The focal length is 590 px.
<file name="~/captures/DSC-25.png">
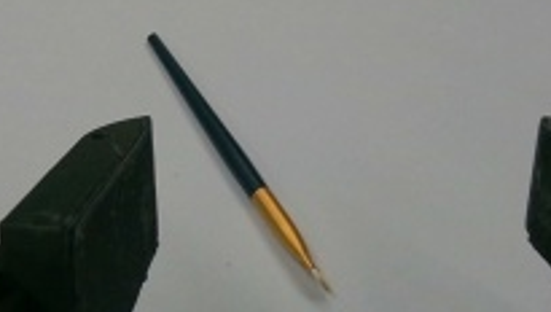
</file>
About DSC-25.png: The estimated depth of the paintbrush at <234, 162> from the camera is 20.7 centimetres.
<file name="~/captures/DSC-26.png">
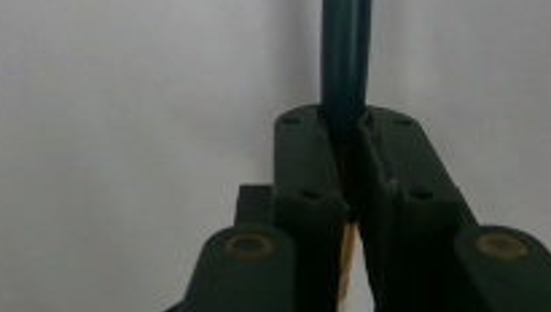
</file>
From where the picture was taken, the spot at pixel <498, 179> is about 12.5 centimetres away.
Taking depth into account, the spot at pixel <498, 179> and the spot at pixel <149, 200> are 7.6 centimetres apart.
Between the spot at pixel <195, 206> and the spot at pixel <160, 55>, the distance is 3.4 centimetres.
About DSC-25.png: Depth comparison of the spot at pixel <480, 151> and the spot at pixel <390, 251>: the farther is the spot at pixel <480, 151>.
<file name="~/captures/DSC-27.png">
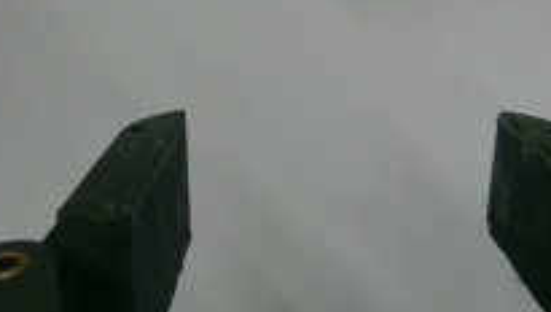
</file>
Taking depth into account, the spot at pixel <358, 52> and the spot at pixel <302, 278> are 8.3 centimetres apart.
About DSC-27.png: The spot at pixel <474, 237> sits 16.4 centimetres from the camera.
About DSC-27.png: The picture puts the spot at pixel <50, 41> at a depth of 21.1 centimetres.
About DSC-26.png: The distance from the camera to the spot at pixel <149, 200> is 12.9 centimetres.
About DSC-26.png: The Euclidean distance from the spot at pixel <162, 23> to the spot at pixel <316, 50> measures 3.1 centimetres.
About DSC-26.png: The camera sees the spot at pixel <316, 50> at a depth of 11.2 centimetres.
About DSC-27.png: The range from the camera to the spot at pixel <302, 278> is 16.0 centimetres.
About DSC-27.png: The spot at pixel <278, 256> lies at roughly 16.4 centimetres from the camera.
